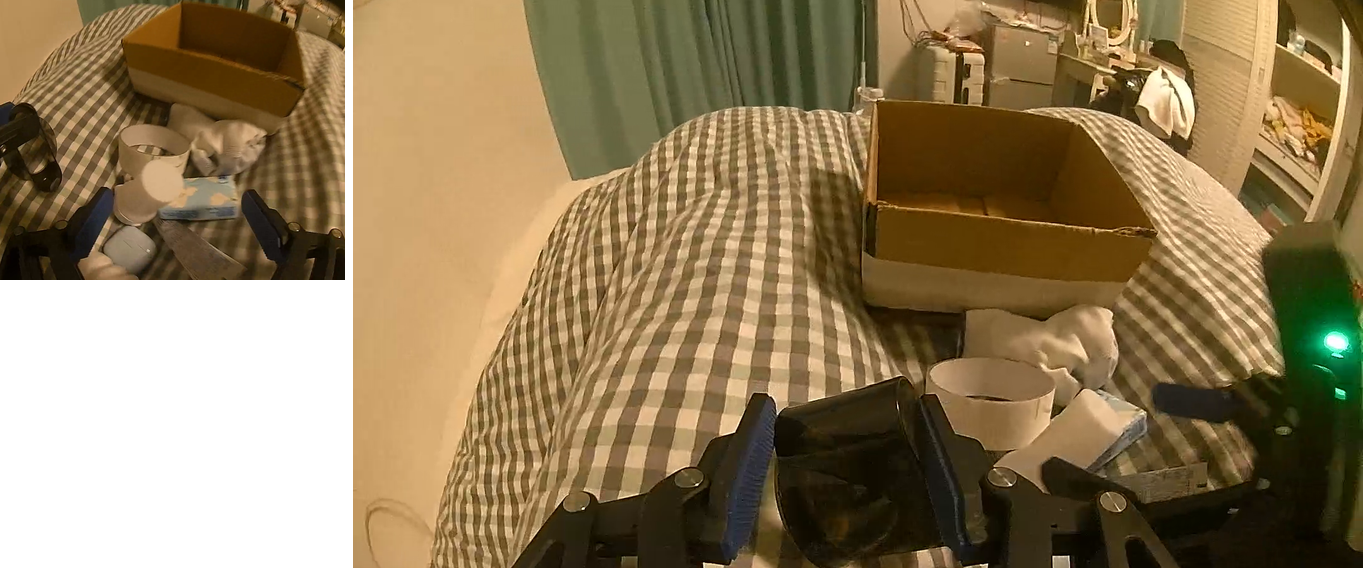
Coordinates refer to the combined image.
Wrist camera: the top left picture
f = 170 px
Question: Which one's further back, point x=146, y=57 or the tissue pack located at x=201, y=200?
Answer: point x=146, y=57

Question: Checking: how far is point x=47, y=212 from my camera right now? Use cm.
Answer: ~12.0 cm

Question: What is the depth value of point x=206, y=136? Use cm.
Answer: ~17.9 cm

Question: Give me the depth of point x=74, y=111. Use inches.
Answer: ~7.0 in

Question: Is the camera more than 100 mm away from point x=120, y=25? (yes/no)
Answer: yes

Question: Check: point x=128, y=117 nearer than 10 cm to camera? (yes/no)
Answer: no

